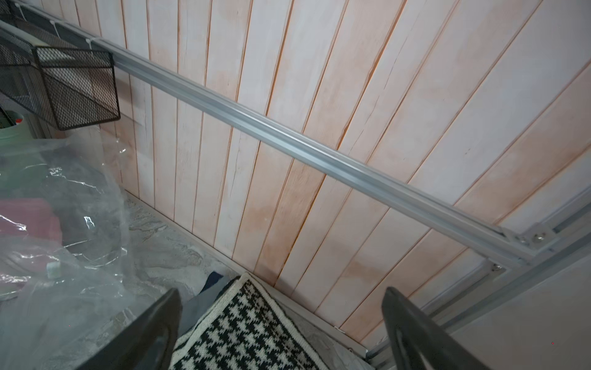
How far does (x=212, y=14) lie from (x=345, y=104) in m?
0.269

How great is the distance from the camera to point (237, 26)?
34.5cm

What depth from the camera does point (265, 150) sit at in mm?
419

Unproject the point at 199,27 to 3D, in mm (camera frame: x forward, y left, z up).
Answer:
(370, 153, 259)

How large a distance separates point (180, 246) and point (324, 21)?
581 mm

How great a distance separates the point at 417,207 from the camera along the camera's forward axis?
1.011ft

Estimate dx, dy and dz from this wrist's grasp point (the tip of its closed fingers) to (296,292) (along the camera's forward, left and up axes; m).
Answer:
(0.411, -0.028, -0.199)

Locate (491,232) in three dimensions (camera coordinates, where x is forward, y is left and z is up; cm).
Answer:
(28.1, -28.2, -6.3)

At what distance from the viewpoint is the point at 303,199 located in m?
0.415

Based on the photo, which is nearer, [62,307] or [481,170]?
[481,170]

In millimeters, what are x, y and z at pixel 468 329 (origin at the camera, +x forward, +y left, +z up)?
(318, -283, -211)

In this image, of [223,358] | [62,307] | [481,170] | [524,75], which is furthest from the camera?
[62,307]

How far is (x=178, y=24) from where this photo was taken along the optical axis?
38.5 cm

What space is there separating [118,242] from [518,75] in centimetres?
79.3

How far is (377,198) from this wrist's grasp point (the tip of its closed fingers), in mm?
266

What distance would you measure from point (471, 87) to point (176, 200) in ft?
2.179

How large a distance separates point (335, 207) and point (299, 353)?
10.12 inches

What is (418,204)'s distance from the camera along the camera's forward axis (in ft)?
1.006

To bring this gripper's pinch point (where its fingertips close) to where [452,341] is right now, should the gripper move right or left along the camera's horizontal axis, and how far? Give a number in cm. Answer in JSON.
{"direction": "right", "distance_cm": 5.0}

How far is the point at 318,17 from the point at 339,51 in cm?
5.3

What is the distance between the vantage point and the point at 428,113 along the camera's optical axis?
10.84 inches

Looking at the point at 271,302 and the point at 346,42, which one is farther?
the point at 271,302

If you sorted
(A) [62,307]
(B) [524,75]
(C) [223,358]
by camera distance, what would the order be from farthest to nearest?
(A) [62,307] > (C) [223,358] > (B) [524,75]

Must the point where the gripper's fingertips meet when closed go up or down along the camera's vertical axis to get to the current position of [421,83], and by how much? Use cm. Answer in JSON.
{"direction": "up", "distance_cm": 17.1}

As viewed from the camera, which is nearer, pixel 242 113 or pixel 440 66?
pixel 440 66

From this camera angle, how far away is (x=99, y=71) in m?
0.454

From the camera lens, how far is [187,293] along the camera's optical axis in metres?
0.481
